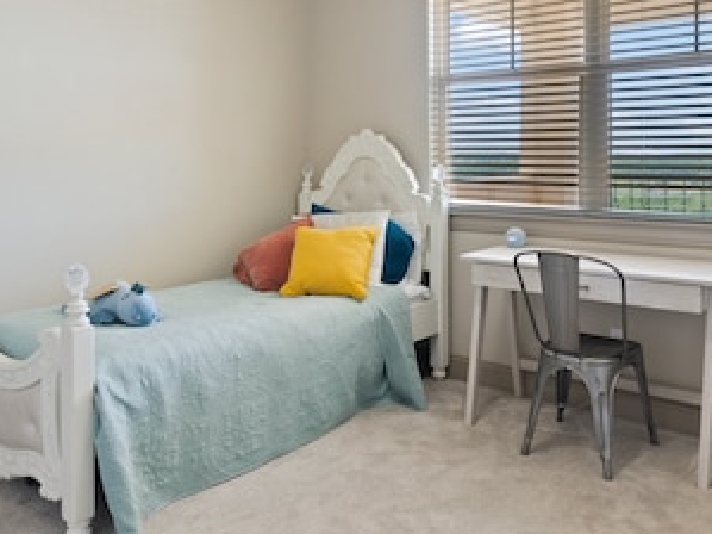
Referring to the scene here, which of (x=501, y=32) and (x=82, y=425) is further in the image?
(x=501, y=32)

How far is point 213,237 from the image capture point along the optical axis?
4.05 meters

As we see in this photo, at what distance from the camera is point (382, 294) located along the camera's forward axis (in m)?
3.55

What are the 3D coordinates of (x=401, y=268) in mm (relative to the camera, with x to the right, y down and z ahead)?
(231, -5, 3793)

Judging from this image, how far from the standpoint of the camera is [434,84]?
3894 mm

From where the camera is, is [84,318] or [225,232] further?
[225,232]

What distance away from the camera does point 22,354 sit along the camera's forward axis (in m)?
2.65

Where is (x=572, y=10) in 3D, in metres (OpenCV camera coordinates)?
(1.01, -1.20, 3.38)

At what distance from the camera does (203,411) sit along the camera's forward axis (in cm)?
266

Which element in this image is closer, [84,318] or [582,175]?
[84,318]

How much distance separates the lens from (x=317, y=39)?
4.36m

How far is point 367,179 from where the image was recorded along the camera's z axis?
13.5 ft

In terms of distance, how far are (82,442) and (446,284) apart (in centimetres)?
207

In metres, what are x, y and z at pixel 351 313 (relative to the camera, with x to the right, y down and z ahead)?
(-0.02, 0.19, 3.33)

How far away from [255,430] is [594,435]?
139 cm

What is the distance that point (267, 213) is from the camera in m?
4.32

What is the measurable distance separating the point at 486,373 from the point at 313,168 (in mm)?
1583

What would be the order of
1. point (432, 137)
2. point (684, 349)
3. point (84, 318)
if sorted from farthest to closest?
point (432, 137)
point (684, 349)
point (84, 318)

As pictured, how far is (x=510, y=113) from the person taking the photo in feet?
12.0

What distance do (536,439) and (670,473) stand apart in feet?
1.74

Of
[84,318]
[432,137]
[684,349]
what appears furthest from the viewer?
[432,137]

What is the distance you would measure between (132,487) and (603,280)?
5.97 ft

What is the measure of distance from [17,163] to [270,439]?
1.59 metres
